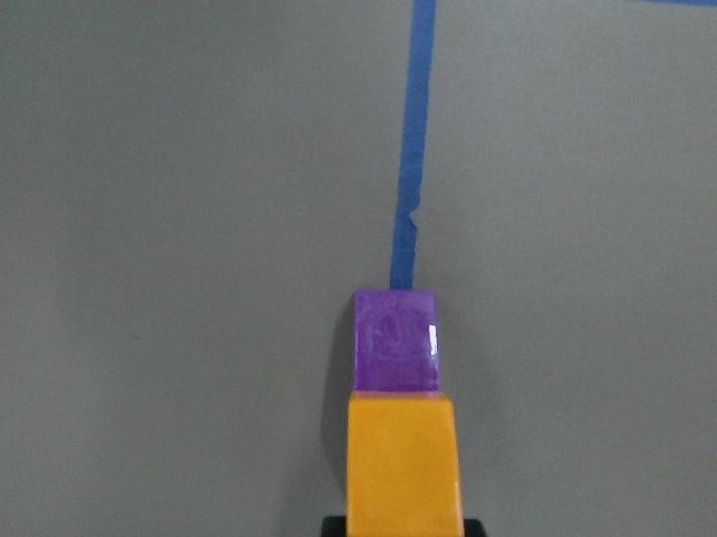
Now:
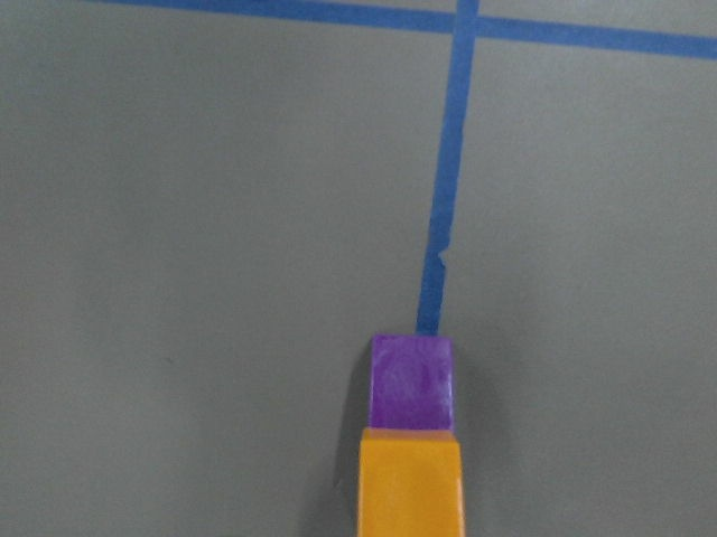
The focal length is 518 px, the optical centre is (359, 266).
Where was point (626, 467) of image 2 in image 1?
[600, 414]
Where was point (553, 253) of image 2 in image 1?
[524, 207]
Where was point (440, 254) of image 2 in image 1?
[411, 214]
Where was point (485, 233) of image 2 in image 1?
[455, 190]
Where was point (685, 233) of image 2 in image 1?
[652, 181]
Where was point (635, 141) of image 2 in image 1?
[602, 90]
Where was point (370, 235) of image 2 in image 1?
[338, 197]
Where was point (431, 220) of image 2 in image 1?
[400, 180]
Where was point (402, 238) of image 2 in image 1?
[371, 199]
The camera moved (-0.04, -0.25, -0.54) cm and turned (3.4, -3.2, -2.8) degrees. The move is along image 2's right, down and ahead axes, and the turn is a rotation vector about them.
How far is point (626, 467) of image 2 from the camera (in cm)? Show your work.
Same point in image 1: (600, 414)
Lens distortion: small
With the camera's turn undone = (600, 414) rotated by (-3.4, 3.2, 2.8) degrees = (633, 466)
Shift in x = 633 - 626 = 7 px, too small to triangulate
Depth by eye: about 21.1 cm
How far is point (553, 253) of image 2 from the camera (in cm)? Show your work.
Same point in image 1: (524, 207)
Lens distortion: small
With the camera's turn undone = (524, 207) rotated by (-3.4, 3.2, 2.8) degrees = (558, 246)
Shift in y = 246 - 253 = -7 px, too small to triangulate
Depth by eye: about 22.1 cm
